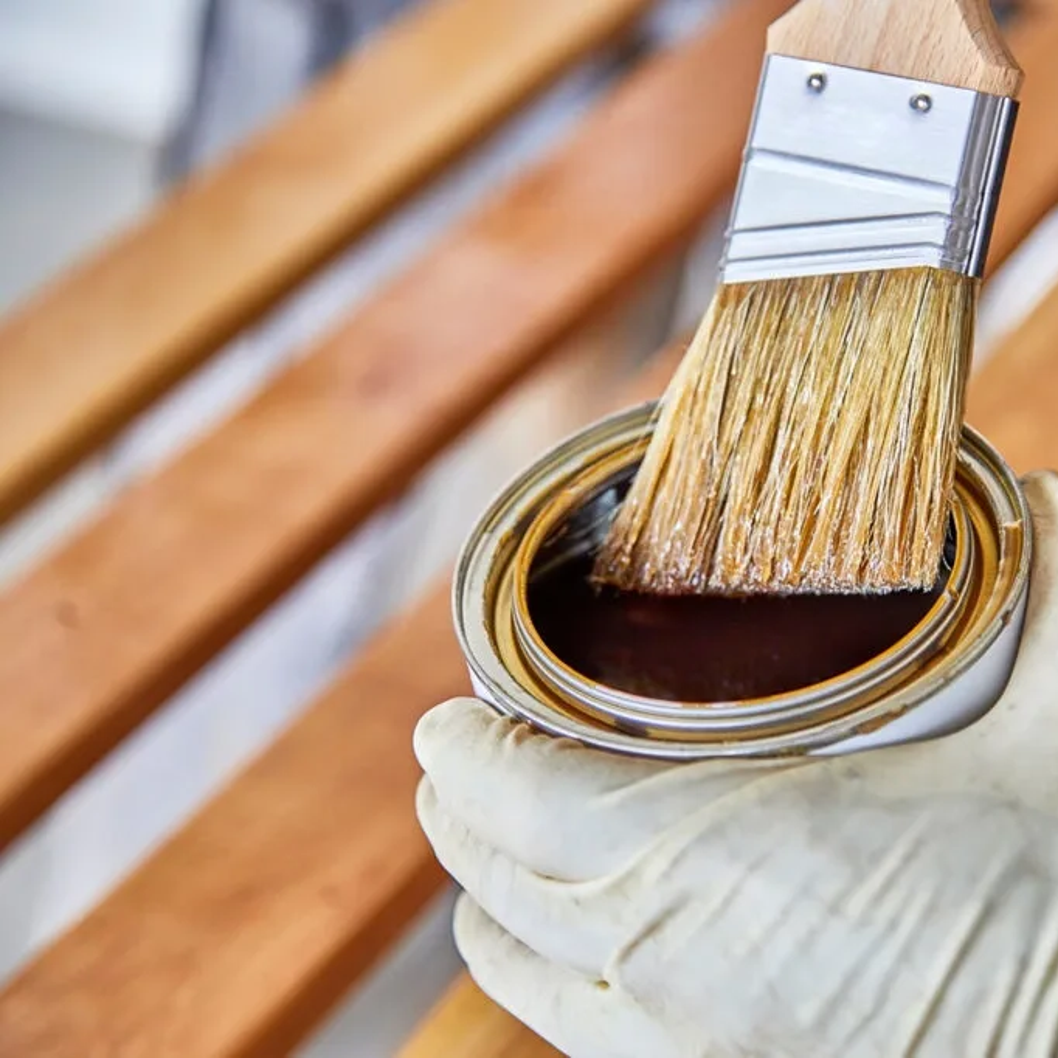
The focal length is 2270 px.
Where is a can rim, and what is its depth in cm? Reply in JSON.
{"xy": [753, 719], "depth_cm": 35.5}
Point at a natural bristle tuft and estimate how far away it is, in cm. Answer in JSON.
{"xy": [805, 441], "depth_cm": 39.3}
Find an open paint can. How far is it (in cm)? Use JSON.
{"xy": [729, 639], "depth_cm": 40.5}
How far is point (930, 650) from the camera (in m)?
0.36
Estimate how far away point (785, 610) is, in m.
0.40
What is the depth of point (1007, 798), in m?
0.37
